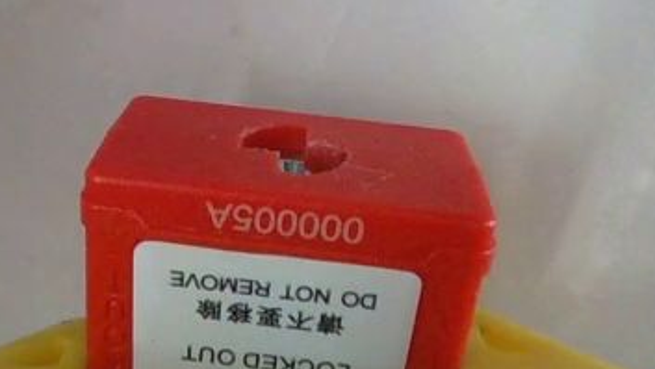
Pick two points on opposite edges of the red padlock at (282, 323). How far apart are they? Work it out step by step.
Physical size ≈ 3.6 cm
Edge pixels: (88, 303), (465, 343)
Apparent size = sqrt((465 - 88)^2 + (343 - 303)^2) = 379 px
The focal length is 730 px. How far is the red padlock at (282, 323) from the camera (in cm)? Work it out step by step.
Distance = focal length * physical size / apparent size = 730 * 3.6 / 379 = 6.9 cm
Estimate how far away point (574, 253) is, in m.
0.10
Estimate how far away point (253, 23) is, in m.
0.10
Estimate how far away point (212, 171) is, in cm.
6.8
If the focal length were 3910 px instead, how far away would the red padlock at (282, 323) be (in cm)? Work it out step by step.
Distance = focal length * physical size / apparent size = 3910 * 3.6 / 379 = 37.1 cm
